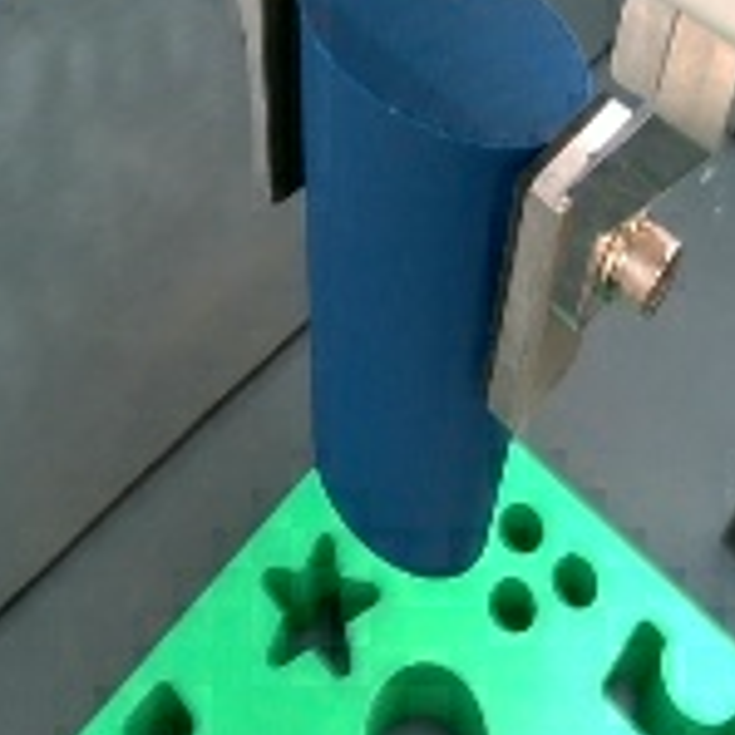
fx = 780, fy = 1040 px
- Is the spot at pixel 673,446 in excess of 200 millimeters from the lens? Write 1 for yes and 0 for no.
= 1
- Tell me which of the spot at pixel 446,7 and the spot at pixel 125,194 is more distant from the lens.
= spot at pixel 125,194
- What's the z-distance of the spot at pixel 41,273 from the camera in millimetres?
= 410
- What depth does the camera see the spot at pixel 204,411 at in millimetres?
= 470
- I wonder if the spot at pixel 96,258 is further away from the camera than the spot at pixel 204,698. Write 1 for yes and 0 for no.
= 1
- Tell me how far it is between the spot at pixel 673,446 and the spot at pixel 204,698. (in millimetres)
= 289
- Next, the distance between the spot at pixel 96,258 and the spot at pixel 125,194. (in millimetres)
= 32
